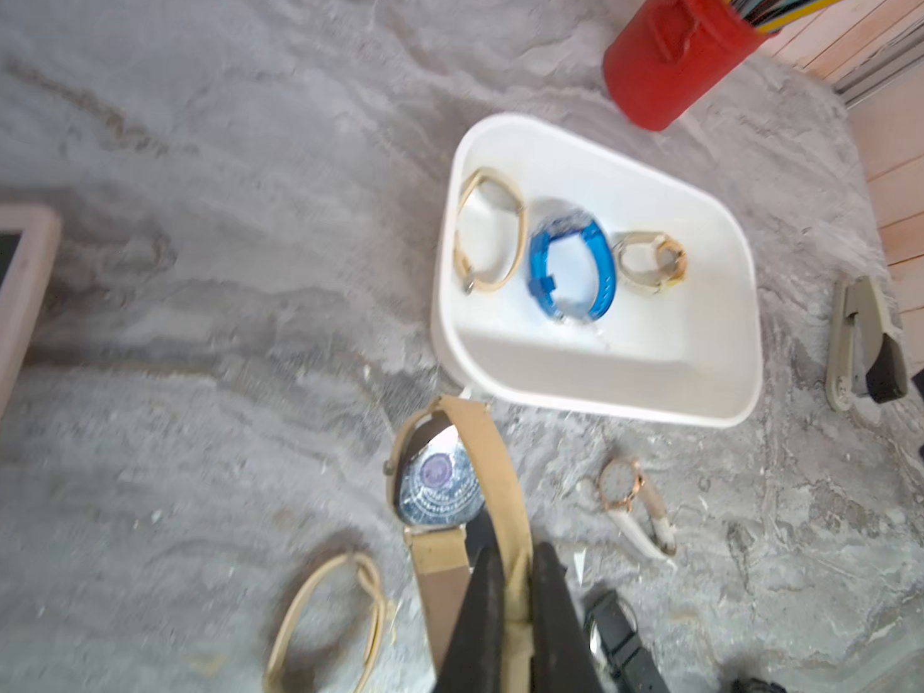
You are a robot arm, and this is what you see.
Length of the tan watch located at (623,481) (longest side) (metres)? ~0.075 meters
